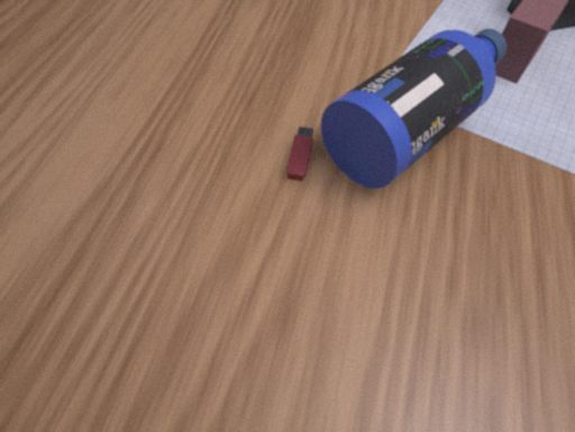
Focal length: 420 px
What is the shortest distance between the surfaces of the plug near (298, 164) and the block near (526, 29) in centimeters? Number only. 18
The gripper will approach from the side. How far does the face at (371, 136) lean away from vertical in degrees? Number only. 0
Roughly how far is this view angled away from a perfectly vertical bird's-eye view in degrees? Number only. 34
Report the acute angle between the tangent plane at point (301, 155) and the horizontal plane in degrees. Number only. 1
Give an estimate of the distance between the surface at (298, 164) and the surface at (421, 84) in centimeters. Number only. 10
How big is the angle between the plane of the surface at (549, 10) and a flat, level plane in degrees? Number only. 0
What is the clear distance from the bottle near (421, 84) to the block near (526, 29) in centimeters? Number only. 2
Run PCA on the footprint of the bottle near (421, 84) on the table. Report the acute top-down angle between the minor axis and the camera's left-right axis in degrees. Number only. 45
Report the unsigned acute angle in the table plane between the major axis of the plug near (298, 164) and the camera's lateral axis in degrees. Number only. 79
